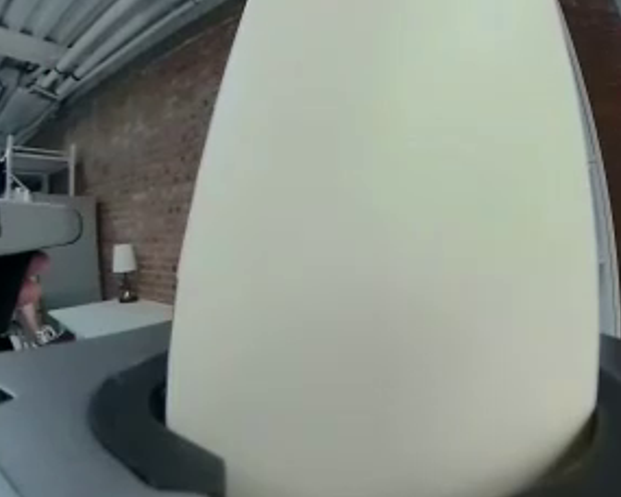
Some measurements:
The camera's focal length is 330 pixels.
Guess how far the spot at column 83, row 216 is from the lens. ~254 cm.
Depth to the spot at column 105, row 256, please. ~257 cm.
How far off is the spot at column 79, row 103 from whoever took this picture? ~281 cm.
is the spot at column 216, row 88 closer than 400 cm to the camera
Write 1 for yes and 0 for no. 1
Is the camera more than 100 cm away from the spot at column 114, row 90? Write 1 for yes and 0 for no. 1
